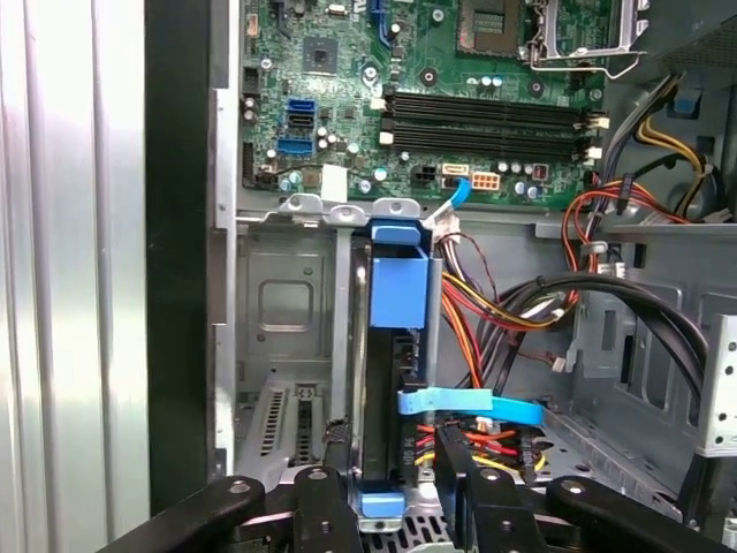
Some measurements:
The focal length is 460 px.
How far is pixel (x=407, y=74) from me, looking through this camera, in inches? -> It's roughly 11.8 in from the lens.
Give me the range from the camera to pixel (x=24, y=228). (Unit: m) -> Pixel (x=24, y=228) sits about 0.299 m away.
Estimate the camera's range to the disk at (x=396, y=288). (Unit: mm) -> 171 mm, roughly.
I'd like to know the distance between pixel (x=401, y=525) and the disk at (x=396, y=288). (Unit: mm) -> Best guess: 95 mm.
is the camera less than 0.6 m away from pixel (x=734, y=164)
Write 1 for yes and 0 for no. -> 1
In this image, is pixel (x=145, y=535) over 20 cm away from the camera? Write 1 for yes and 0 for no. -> 0
